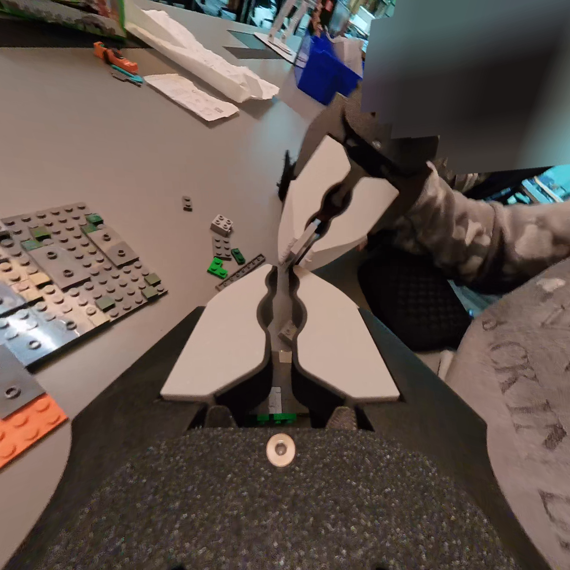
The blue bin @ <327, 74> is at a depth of 26 in.
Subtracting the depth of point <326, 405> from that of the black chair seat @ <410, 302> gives 8 in.
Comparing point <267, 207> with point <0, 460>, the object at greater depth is point <267, 207>.
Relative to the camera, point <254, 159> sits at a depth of 13 in.
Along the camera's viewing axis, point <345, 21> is 34 in out.
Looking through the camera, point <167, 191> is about 9 in away.
